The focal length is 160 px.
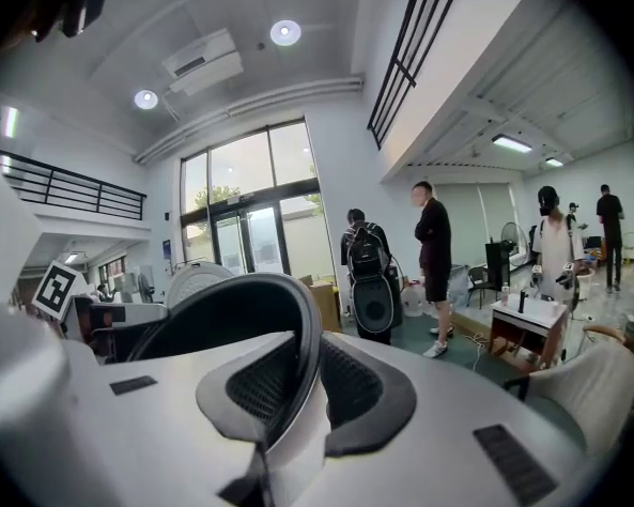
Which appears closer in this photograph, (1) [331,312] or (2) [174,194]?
(1) [331,312]

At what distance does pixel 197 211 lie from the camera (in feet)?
10.49

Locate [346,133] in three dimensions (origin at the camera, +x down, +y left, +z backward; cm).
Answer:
(-253.2, -65.2, -292.6)

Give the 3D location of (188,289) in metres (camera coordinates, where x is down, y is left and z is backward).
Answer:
(0.092, 0.325, -0.337)

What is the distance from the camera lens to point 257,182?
10.621ft

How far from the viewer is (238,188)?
3248mm

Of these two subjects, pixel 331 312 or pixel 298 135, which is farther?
pixel 298 135

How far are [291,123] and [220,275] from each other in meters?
4.30

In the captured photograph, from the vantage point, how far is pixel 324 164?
116.88 inches

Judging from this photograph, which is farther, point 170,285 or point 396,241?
point 396,241

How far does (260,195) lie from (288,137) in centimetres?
155.0

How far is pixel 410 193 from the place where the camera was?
286.4 centimetres

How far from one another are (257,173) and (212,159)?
143.4 centimetres

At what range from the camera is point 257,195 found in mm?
3199

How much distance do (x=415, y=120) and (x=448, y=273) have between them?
68.74 inches

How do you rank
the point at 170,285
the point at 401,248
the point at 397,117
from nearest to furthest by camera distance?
the point at 170,285, the point at 397,117, the point at 401,248

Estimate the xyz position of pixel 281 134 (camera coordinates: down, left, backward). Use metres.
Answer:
(-2.809, 0.804, -3.236)

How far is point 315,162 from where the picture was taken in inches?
117.50

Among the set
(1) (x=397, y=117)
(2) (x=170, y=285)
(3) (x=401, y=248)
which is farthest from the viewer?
(3) (x=401, y=248)

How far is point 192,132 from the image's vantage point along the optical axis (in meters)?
2.74

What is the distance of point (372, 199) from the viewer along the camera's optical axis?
9.525 ft

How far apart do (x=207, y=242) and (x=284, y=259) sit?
1.88 meters

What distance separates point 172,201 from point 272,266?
294.9cm
